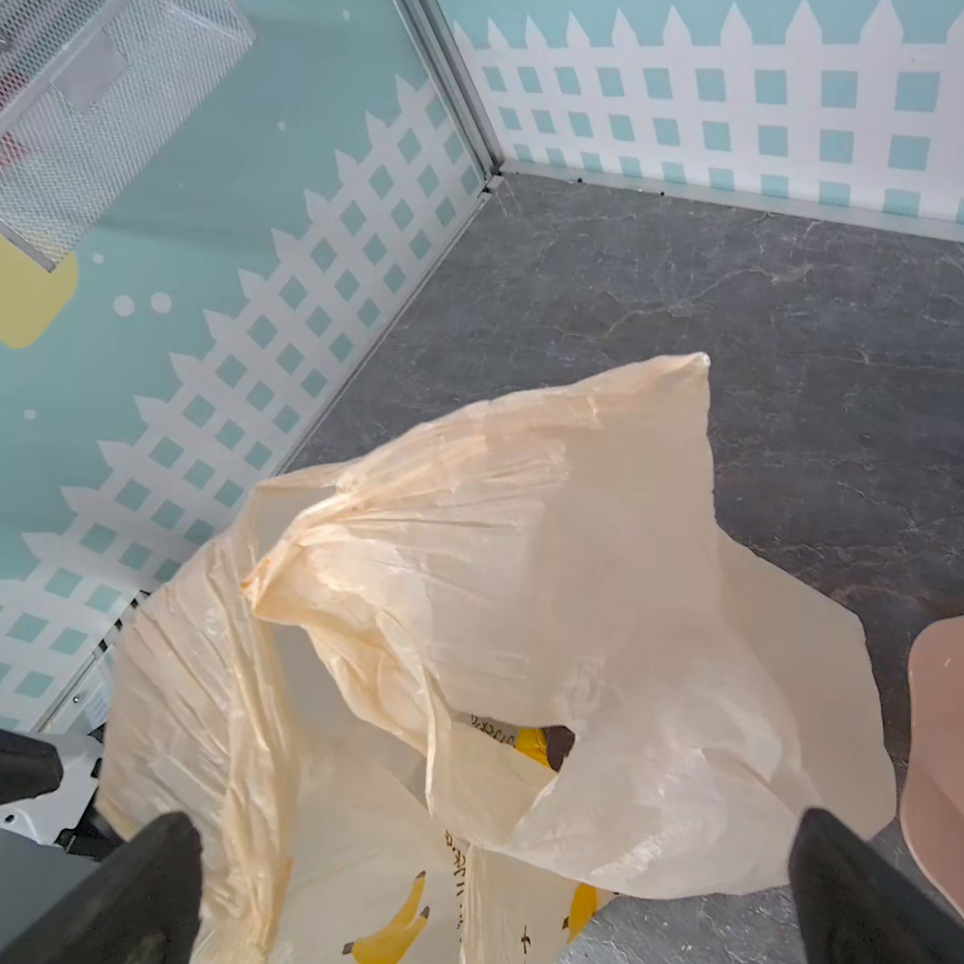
What lateral offset do the fingertips have to make up to be aligned with the banana near [378, 949] in inches? Number only. Use signs: + is right. Answer: -2.2
How far does the TCP still need to travel forward to reach the level of the banana near [378, 949] in inches? Number only. Answer: 4.3
